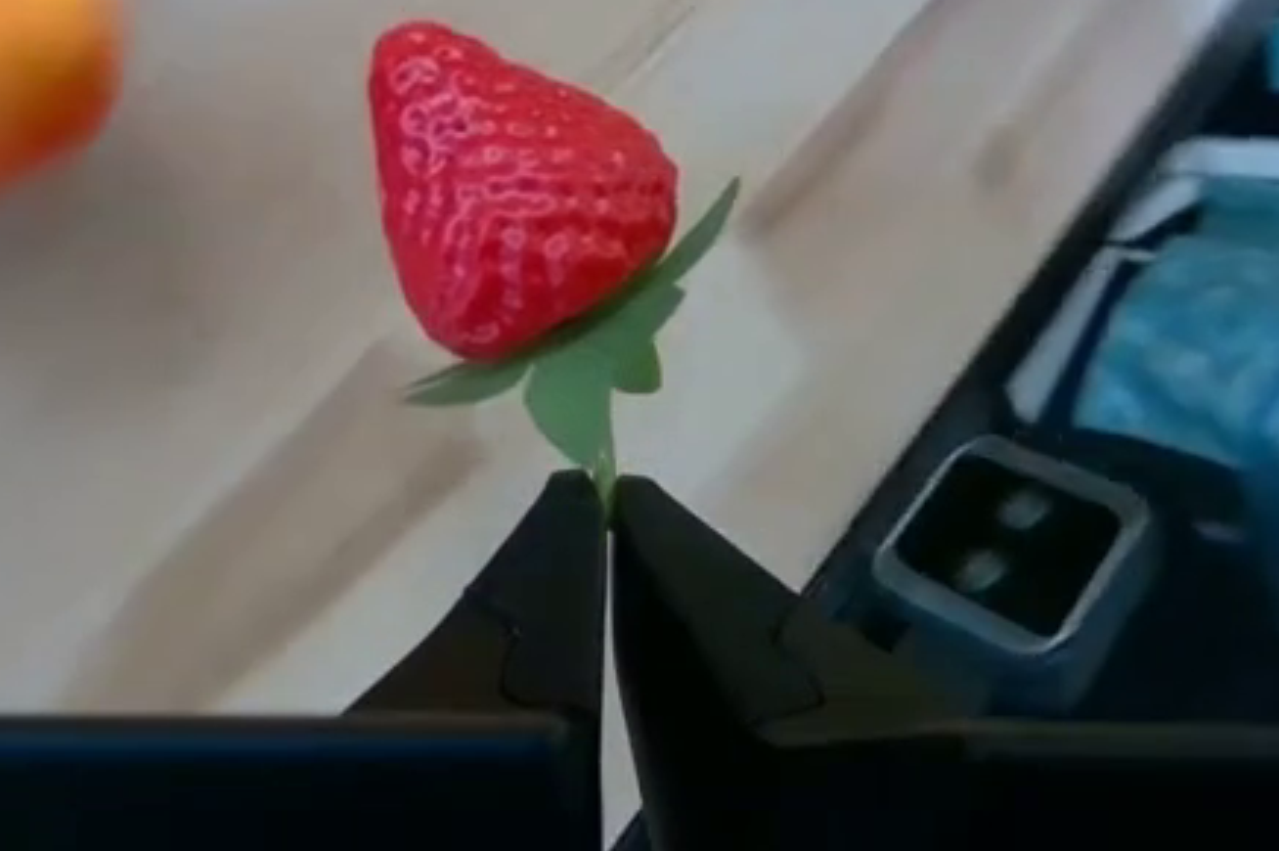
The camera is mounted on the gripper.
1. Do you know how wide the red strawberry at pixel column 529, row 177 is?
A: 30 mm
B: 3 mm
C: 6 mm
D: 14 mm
A: 30 mm
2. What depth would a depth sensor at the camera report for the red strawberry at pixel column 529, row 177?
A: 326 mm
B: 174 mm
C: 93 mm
C: 93 mm
